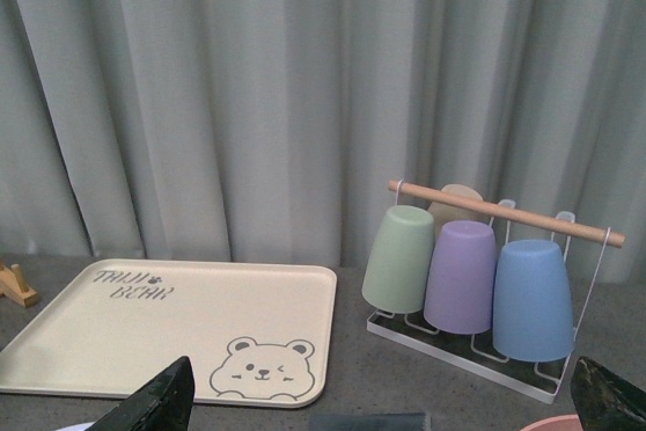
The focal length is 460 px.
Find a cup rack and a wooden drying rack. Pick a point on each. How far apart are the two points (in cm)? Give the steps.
Cup rack: pixel (471, 352), depth ≈ 53.8 cm
Wooden drying rack: pixel (608, 236), depth ≈ 43.4 cm
Offset in the image plane ≈ 16.3 cm
Depth offset = 53.8 − 43.4 = 10.4 cm
Total distance = √(offset in the image plane² + depth offset²) = √(16.3² + 10.4²) = 19.3 cm
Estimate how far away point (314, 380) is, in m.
0.51
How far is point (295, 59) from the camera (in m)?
0.57
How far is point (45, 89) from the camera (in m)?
0.59
